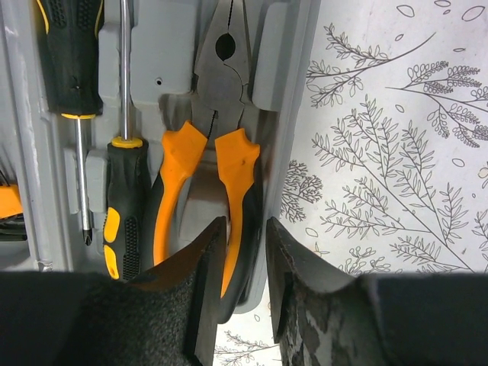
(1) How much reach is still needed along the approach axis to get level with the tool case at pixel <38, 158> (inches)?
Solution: 0.8 in in the pointing direction.
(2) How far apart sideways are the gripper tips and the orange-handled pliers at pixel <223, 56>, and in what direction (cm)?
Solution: Roughly 1.0 cm to the left for the orange-handled pliers at pixel <223, 56>.
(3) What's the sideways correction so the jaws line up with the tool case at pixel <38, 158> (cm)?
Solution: 10.1 cm to the left or so.
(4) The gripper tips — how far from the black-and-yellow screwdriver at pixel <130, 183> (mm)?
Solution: That's about 60 mm.
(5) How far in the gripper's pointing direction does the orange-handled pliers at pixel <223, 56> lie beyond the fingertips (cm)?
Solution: 4.9 cm forward.
